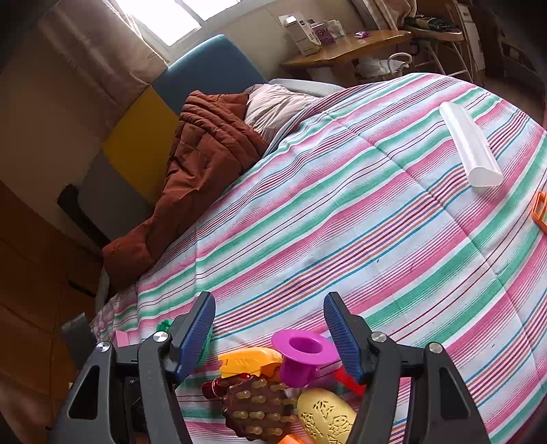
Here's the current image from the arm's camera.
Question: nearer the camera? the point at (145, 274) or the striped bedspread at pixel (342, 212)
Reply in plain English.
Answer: The striped bedspread at pixel (342, 212) is closer to the camera.

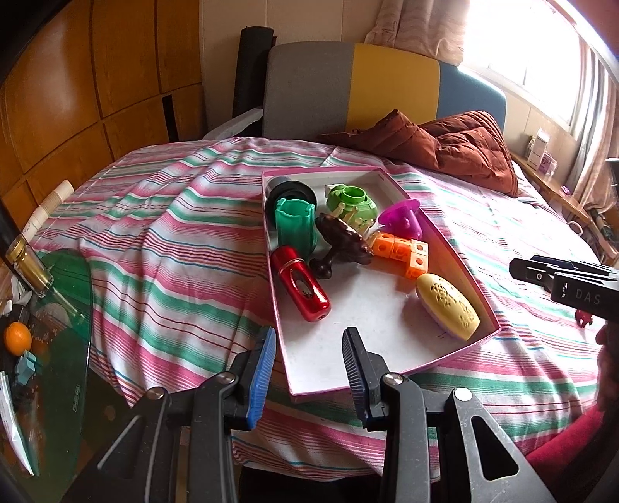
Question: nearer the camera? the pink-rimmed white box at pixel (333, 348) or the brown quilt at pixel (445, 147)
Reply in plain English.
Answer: The pink-rimmed white box is closer to the camera.

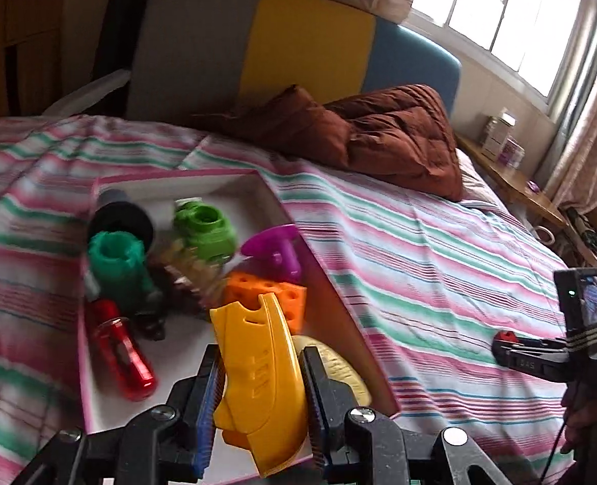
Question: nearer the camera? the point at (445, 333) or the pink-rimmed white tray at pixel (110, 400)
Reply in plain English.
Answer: The pink-rimmed white tray at pixel (110, 400) is closer to the camera.

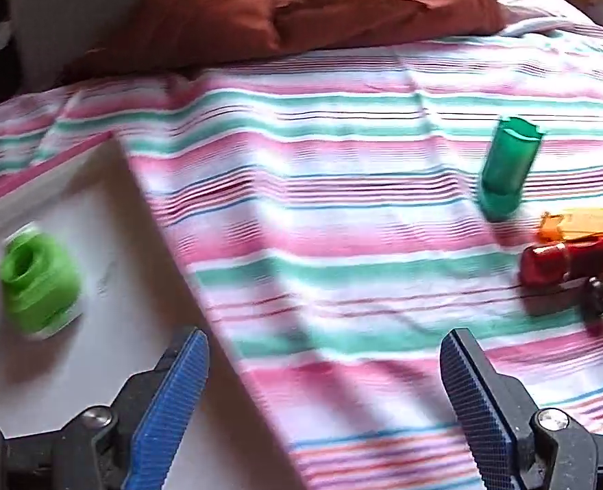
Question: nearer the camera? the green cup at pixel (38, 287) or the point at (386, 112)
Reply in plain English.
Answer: The green cup at pixel (38, 287) is closer to the camera.

